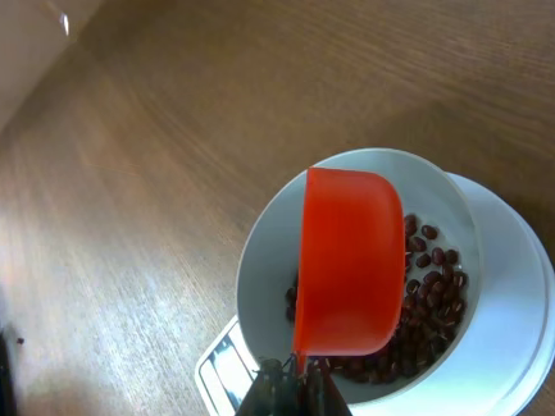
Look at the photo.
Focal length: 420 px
**Could you tell me whether the orange scoop would fit into a gap 5 cm wide?
A) No
B) Yes**
B

**How long is the orange scoop in actual size?
A) 9.3 cm
B) 4.8 cm**
B

